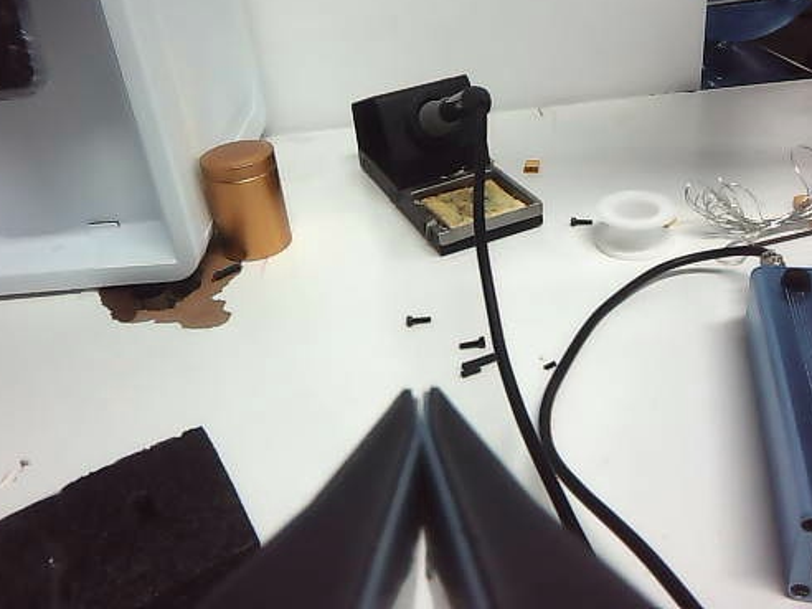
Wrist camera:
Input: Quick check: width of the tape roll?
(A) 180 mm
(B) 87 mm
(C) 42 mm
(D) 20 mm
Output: C
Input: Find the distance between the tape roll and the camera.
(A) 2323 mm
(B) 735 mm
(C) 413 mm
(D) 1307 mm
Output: C
